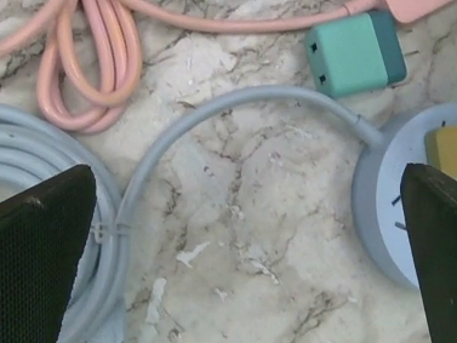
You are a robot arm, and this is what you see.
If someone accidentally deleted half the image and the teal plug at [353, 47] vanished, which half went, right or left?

right

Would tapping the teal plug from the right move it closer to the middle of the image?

yes

